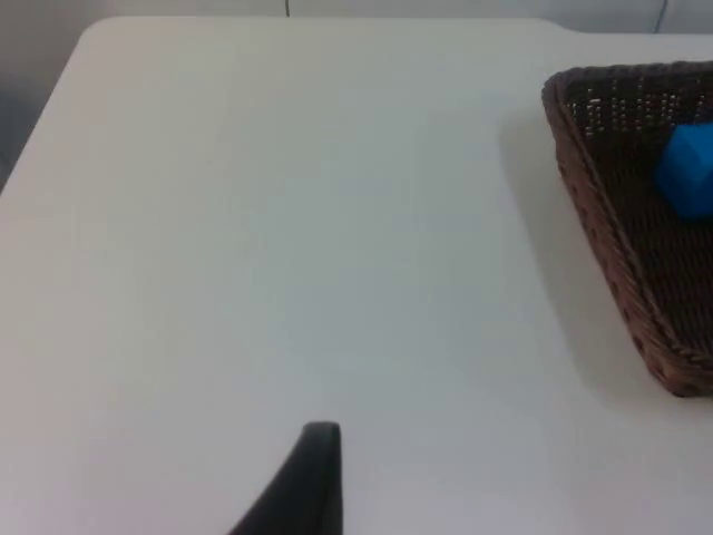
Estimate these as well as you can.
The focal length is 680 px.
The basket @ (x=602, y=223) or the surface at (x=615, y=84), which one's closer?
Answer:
the basket @ (x=602, y=223)
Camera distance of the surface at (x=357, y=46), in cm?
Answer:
70.3 cm
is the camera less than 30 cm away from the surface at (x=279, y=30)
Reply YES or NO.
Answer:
NO
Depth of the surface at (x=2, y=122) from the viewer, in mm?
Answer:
816 mm
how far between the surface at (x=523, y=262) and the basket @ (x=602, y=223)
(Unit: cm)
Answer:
7.8 cm
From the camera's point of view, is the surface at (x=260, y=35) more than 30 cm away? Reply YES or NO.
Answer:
YES
